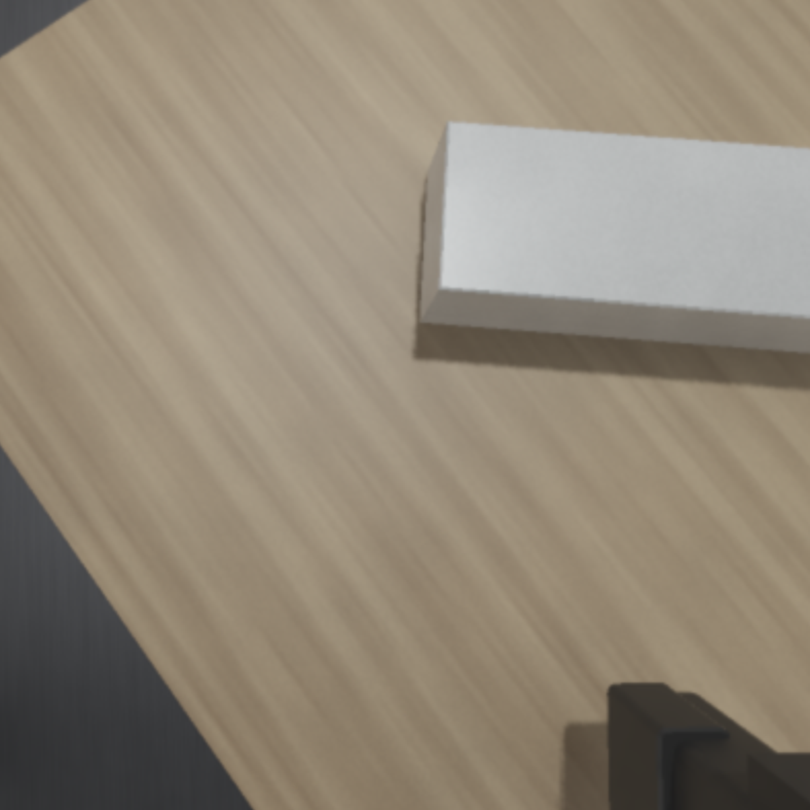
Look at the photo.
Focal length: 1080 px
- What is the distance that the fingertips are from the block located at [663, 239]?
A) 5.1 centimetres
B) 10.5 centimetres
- B
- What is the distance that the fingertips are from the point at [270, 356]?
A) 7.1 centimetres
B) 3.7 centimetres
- A
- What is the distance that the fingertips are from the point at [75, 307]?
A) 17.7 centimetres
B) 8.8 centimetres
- B
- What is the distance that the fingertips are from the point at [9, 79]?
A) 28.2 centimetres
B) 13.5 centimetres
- B
